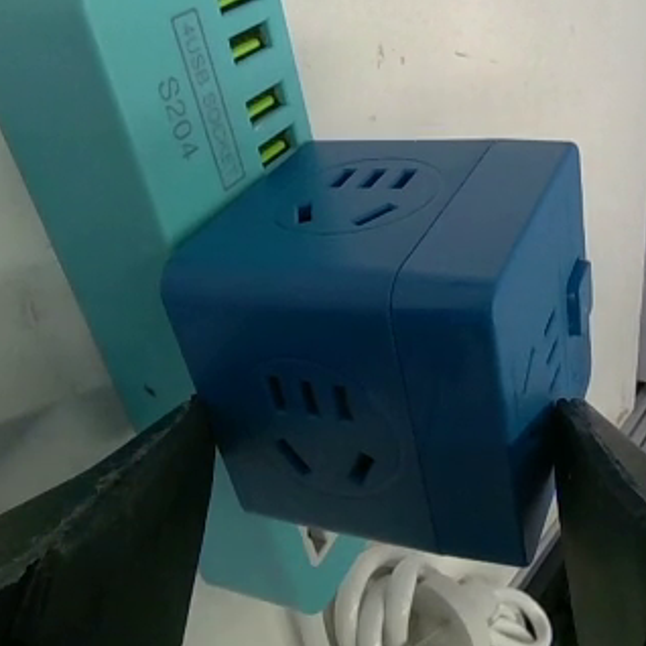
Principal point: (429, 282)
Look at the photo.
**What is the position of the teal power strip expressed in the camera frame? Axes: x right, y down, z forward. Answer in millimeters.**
(-48, -37, 125)

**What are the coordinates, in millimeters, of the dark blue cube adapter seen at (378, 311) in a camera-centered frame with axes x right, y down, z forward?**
(-7, 4, 115)

